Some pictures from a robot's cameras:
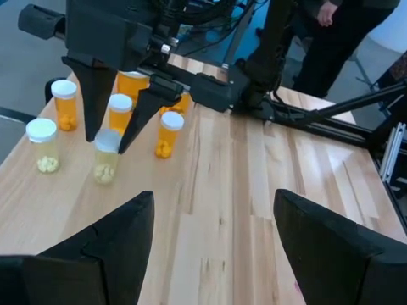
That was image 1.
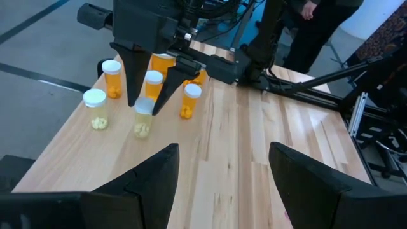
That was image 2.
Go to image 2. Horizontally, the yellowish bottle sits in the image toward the left.
